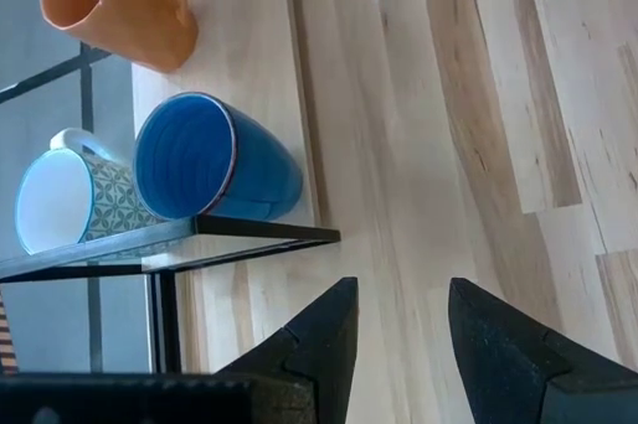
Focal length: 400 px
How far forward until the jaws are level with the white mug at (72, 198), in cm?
17.9 centimeters
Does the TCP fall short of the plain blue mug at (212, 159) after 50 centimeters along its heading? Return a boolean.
False
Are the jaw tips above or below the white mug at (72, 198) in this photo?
Below
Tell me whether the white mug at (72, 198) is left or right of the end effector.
Left
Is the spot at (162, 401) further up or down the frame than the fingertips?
Down
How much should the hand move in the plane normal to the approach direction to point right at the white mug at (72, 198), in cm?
22.7 centimeters to the left, 2.4 centimeters down
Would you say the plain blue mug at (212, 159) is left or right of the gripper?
Left
